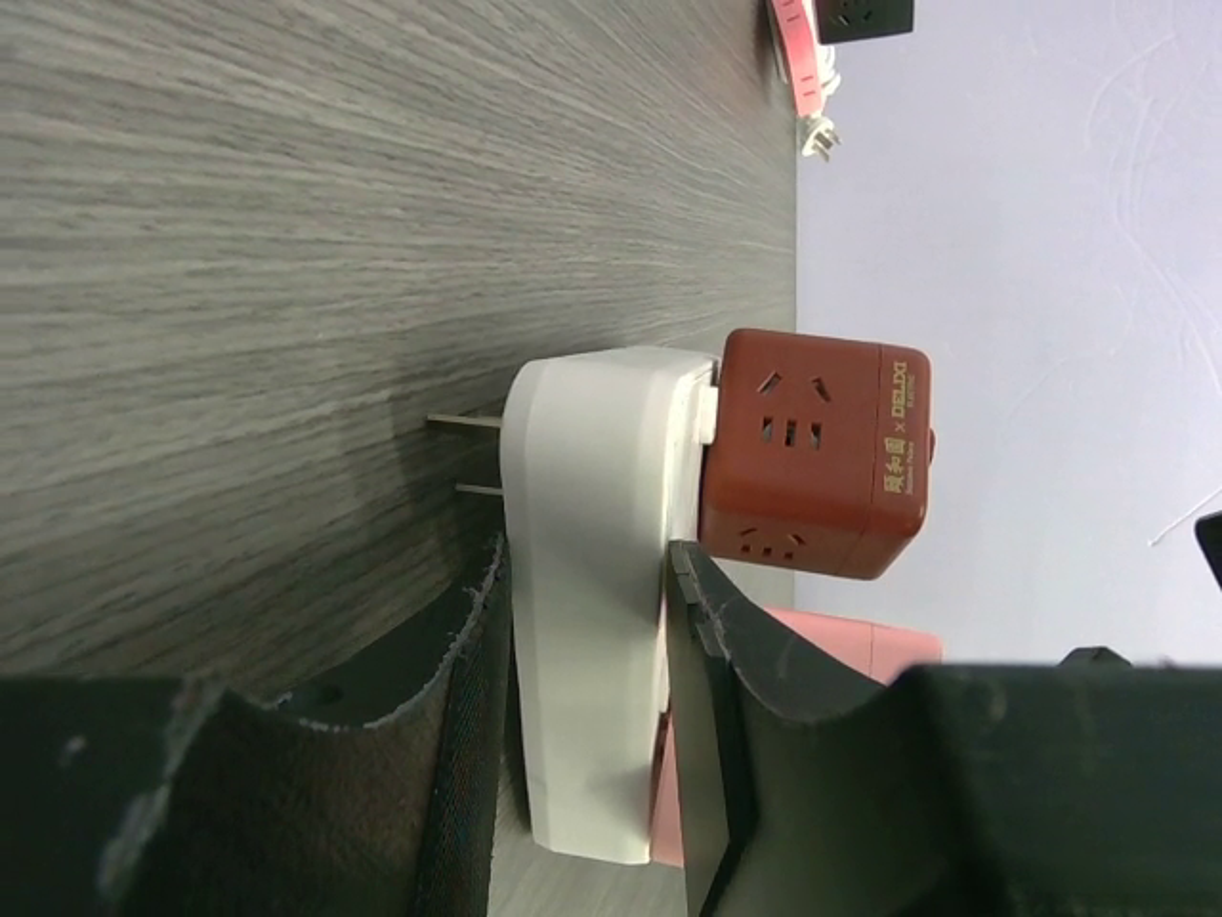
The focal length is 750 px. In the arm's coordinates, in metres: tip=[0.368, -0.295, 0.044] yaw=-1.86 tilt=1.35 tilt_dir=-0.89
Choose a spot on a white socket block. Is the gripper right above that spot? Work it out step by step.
White socket block: at (592, 440)
Spot straight below the gripper: (455, 550)
Gap right in the image ≈ -0.021 m (measured in the arm's xy plane; from this camera angle, the point appears right of the landing spot)
Gap up in the image ≈ 0.021 m
Image right, in the arm's axes = (cos(yaw), sin(yaw)) = (cos(-1.86), sin(-1.86)) = (-0.285, -0.958)
Image up, in the arm's axes = (-sin(yaw), cos(yaw)) = (0.958, -0.285)
Move = gap right × image right + gap up × image up = -0.021 × (-0.285, -0.958) + 0.021 × (0.958, -0.285) = (0.026, 0.014) m
Target = tip + move = (0.368, -0.295) + (0.026, 0.014) = (0.394, -0.281) m
Length of the move = √(0.026² + 0.014²) = 0.030 m
Lined up (within 0.02 m)? 0.030 ≥ 0.02, so no
